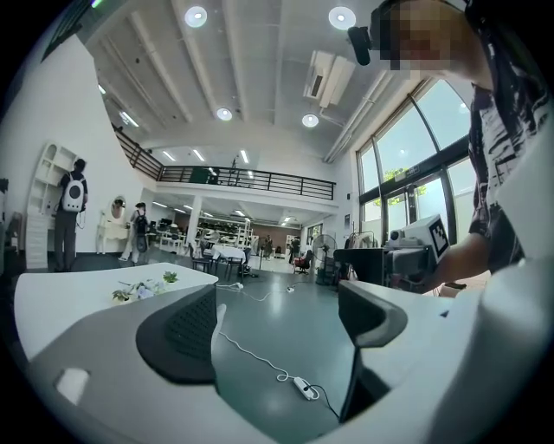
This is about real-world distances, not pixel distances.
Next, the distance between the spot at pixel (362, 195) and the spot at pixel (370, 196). about 368 millimeters
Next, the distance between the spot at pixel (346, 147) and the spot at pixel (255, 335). about 5768 millimeters
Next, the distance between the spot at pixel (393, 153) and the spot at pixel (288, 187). about 3658 millimeters
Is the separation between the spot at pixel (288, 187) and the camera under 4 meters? no
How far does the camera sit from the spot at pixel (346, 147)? about 4220 millimeters
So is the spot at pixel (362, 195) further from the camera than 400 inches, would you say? no
